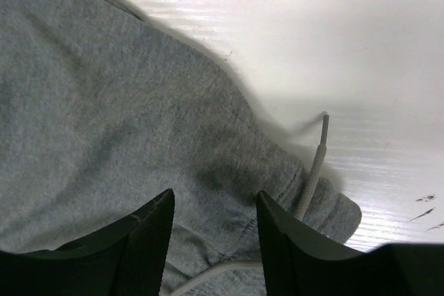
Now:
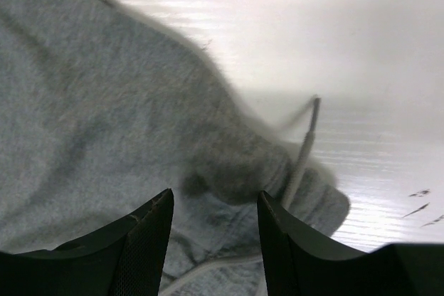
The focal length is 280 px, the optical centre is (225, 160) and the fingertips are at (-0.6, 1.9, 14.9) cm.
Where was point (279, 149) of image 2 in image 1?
[295, 159]
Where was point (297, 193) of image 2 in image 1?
[311, 201]
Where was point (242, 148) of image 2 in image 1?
[260, 155]
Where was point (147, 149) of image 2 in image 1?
[170, 152]
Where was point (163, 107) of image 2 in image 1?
[186, 113]
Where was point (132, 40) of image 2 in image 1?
[159, 51]
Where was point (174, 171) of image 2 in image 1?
[193, 175]
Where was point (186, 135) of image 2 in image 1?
[207, 140]
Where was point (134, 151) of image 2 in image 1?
[157, 153]
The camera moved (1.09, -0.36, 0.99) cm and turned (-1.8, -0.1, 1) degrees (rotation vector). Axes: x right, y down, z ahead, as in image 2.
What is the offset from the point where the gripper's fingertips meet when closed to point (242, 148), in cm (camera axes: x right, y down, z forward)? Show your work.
In image 1: (260, 155)
Lens distortion: small
Corrected for the turn = (260, 155) rotated by (1.8, 0.1, -1) degrees = (260, 146)
Parallax in x = 260 - 242 = 18 px
Pixels from centre = 260 - 225 = 35 px
Depth = (focal length * move right - pixels from centre * move ahead) / parallax = (280 * 1.09 - 35 * 0.99) / 18 = (305.2 - 34.65) / 18 = 270.55 / 18 = 15.0 cm
Right of the camera = (x - centre x) * depth / focal length = (242 - 225) * 15.0 / 280 = 0.9 cm
Down from the camera = (y - centre y) * depth / focal length = (148 - 160) * 15.0 / 280 = -0.6 cm
From the fingertips = (right, down, depth) - fingertips = (0.9, -0.6, 15.0) - (-0.6, 1.9, 14.9) = (1.5, -2.5, 0.1) cm
Between the fingers? no
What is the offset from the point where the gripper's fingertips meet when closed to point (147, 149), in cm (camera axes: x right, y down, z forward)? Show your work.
In image 1: (170, 152)
Lens distortion: small
Corrected for the turn = (170, 152) rotated by (1.8, 0.1, -1) degrees = (170, 144)
Parallax in x = 170 - 147 = 23 px
Pixels from centre = 170 - 225 = -55 px
Depth = (focal length * move right - pixels from centre * move ahead) / parallax = (280 * 1.09 - (-55) * 0.99) / 23 = (305.2 - (-54.45)) / 23 = 359.65 / 23 = 15.6 cm
Right of the camera = (x - centre x) * depth / focal length = (147 - 225) * 15.6 / 280 = -4.3 cm
Down from the camera = (y - centre y) * depth / focal length = (149 - 160) * 15.6 / 280 = -0.6 cm
From the fingertips = (right, down, depth) - fingertips = (-4.3, -0.6, 15.6) - (-0.6, 1.9, 14.9) = (-3.7, -2.5, 0.7) cm
Between the fingers? no
